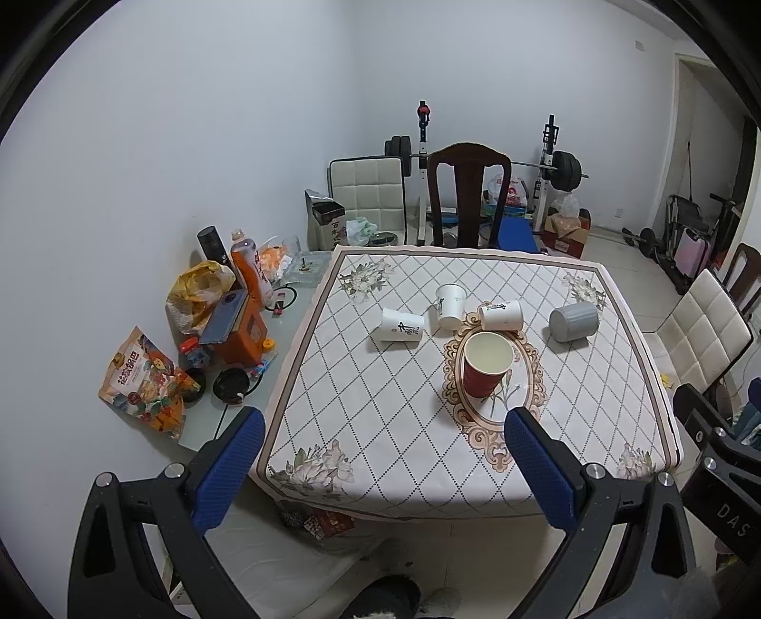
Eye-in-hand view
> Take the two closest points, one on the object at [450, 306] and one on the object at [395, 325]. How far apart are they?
0.040 m
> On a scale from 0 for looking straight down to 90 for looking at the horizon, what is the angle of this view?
46°
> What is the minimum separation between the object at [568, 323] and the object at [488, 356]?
0.193 m
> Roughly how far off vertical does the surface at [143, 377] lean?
34°
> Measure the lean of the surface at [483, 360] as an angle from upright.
89°
